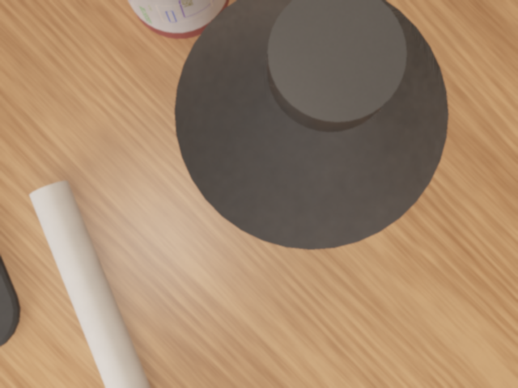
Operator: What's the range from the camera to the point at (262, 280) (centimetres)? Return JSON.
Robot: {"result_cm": 46.7}
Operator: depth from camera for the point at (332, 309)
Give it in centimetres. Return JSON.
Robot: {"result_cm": 46.6}
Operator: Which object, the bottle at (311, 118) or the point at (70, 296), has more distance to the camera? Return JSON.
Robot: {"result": "point at (70, 296)"}
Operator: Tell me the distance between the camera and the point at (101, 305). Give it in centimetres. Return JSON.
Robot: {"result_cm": 44.2}
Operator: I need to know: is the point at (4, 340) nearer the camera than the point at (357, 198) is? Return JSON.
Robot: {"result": false}
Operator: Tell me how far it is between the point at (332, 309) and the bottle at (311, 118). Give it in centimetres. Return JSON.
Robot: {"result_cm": 32.0}
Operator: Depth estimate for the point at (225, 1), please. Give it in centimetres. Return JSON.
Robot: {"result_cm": 46.0}
